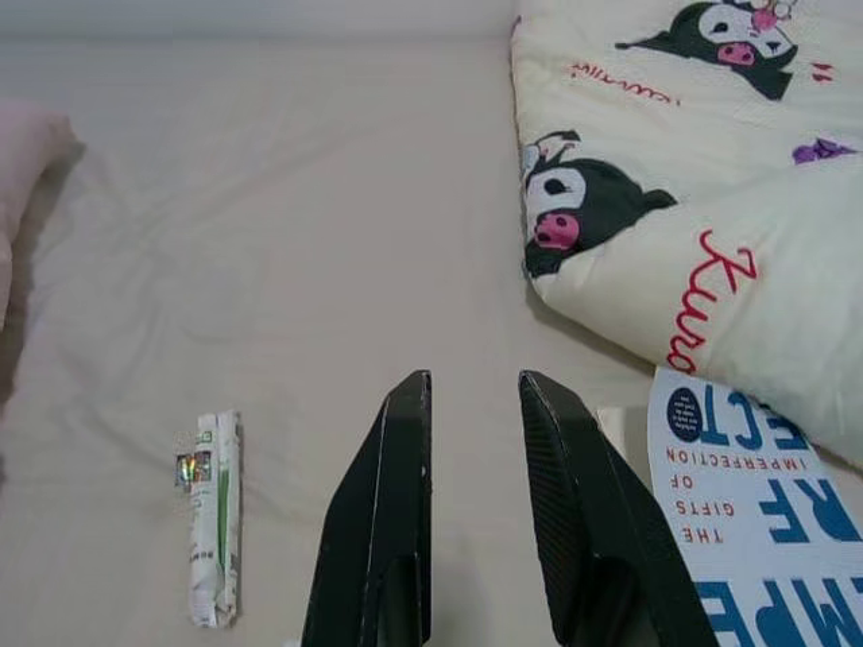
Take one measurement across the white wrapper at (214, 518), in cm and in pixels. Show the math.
Actual size: about 2.9 cm
Edges: (193, 518), (239, 520)
Size in pixels = sqrt((239 - 193)^2 + (520 - 518)^2) = 46 px
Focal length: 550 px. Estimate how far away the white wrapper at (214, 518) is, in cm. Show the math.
Depth = focal length * actual size / size in pixels = 550 * 2.9 / 46 = 34.7 cm
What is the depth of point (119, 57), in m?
0.854
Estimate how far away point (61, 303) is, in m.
0.508
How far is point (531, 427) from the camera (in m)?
0.100
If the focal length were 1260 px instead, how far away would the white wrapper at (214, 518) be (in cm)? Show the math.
Depth = focal length * actual size / size in pixels = 1260 * 2.9 / 46 = 79.4 cm
